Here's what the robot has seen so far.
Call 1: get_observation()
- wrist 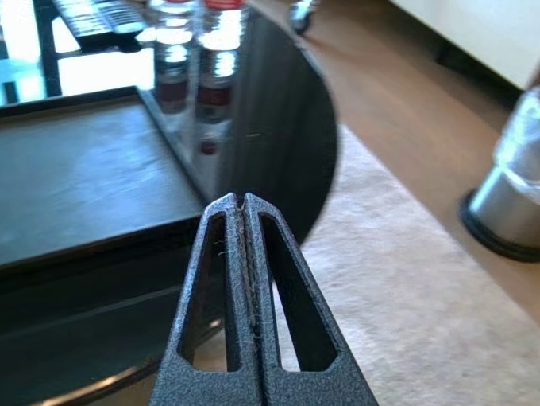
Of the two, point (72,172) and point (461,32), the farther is point (461,32).
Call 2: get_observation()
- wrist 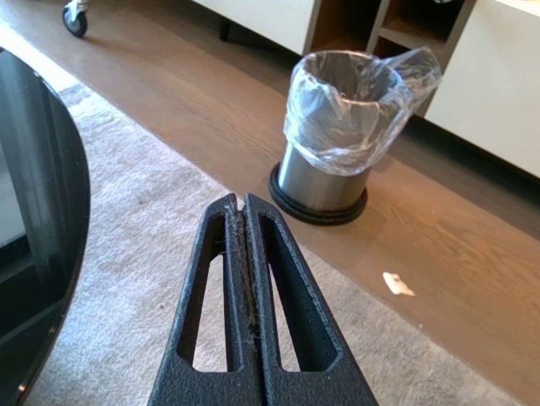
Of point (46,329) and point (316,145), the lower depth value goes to point (46,329).
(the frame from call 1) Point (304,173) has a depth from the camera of 56.8 cm.
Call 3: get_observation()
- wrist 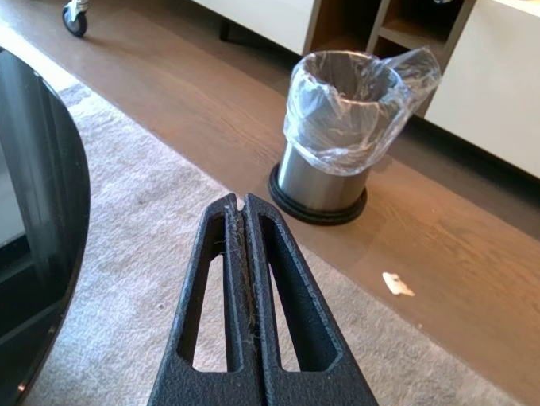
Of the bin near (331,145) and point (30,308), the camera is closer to point (30,308).
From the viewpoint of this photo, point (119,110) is 136.9 cm away.
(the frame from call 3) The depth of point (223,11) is 162.7 cm.
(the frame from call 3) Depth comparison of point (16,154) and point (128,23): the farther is point (128,23).
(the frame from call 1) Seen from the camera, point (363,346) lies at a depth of 95.3 cm.
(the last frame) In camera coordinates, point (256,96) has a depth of 152.8 cm.
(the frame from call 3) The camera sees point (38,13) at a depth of 170.1 cm.
